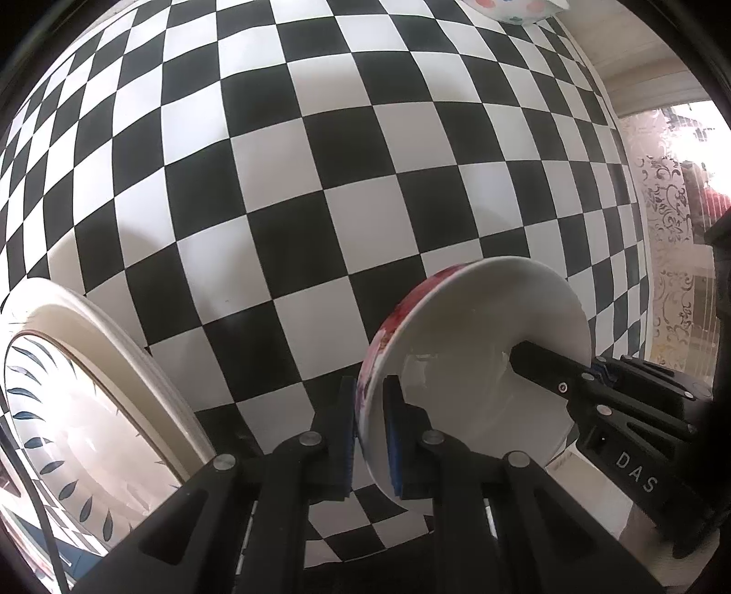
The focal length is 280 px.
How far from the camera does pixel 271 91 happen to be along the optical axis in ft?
0.482

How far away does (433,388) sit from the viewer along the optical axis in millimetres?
160

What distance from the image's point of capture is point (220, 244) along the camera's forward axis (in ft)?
0.517

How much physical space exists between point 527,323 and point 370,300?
10.2 centimetres

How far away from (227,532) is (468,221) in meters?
0.219

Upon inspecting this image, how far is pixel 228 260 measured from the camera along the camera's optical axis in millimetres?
160

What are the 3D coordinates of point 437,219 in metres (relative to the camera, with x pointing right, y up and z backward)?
(0.049, 0.064, -0.187)

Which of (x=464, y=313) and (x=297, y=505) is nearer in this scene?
(x=297, y=505)

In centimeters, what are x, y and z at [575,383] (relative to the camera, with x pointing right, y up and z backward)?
(11.4, -4.0, -11.9)

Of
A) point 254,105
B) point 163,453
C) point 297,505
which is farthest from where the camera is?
point 254,105

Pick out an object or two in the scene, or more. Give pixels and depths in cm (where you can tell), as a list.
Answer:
- black-and-white checkered tablecloth (319,182): 16.7 cm
- spotted bowl (511,9)

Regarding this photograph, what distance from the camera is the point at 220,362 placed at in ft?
0.553

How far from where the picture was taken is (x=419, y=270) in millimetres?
188

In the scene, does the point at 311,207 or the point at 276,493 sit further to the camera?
the point at 311,207

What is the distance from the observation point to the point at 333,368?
18.6 centimetres

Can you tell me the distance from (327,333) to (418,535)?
24.4 centimetres

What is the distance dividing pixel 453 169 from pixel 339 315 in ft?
0.449

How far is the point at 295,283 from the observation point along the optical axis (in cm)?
17.3
